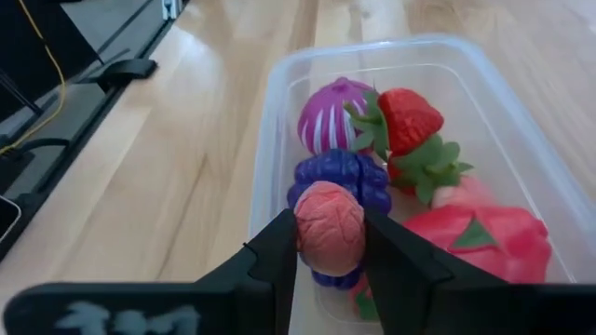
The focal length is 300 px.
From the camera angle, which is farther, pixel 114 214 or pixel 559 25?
pixel 559 25

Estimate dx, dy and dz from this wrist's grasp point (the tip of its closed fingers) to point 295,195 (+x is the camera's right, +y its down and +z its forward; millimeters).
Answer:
(-12, -6, 30)

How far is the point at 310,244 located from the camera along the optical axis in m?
0.097

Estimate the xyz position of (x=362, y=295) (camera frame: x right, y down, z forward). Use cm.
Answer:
(2.7, 5.4, 12.8)

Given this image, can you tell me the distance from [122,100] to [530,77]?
0.349 m

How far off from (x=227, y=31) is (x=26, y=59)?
2269 mm

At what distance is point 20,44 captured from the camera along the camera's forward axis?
182.3cm

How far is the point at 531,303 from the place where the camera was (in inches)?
1.39

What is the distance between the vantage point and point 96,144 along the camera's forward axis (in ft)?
0.811

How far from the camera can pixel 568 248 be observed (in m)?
0.145

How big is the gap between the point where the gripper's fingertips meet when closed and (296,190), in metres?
0.034

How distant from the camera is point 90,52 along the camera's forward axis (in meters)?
2.242

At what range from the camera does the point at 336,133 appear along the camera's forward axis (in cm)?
16.5

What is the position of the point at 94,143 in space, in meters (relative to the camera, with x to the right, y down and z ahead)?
(-0.170, -0.021, 0.248)

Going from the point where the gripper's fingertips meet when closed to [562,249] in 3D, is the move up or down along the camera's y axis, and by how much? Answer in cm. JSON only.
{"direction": "down", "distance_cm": 2.1}

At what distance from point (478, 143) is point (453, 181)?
0.233 feet

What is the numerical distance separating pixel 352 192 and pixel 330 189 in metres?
0.026

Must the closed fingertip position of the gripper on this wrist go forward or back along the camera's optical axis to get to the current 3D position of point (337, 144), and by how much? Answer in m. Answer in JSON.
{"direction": "forward", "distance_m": 0.056}

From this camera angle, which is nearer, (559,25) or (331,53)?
(331,53)

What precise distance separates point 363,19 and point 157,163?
260mm

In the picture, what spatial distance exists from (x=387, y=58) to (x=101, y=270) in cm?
21.3

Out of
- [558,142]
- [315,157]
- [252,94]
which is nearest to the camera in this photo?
[315,157]

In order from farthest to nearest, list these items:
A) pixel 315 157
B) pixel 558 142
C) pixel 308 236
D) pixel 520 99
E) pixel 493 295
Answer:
1. pixel 520 99
2. pixel 558 142
3. pixel 315 157
4. pixel 308 236
5. pixel 493 295

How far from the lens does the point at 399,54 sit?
188mm

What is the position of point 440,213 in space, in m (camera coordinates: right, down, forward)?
(0.055, 0.017, 0.117)

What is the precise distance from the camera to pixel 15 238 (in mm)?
193
